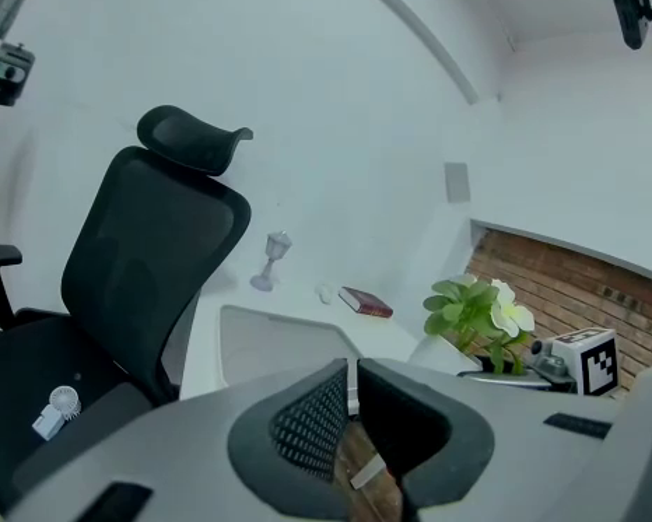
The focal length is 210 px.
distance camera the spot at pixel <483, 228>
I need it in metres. 1.027
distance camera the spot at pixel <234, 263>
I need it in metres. 0.728
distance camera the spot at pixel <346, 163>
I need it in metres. 0.788
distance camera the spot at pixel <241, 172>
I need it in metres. 0.663
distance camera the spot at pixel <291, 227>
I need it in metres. 0.792
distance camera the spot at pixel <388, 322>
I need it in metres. 0.878
